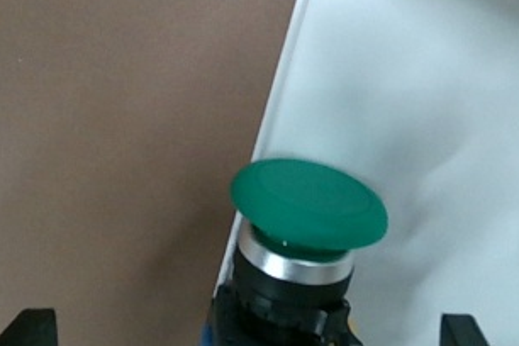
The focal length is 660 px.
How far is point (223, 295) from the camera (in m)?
0.200
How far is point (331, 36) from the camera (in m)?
0.237
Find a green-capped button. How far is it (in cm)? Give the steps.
Pixel: (306, 204)
Endpoints: (233, 197), (385, 213)
Apparent size = √((385 - 233)² + (213 - 197)²) = 153 px
Physical size ≈ 4.6 cm
Depth = focal length · physical size / apparent size = 660 · 4.6 / 153 = 19.8 cm
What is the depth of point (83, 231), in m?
0.273
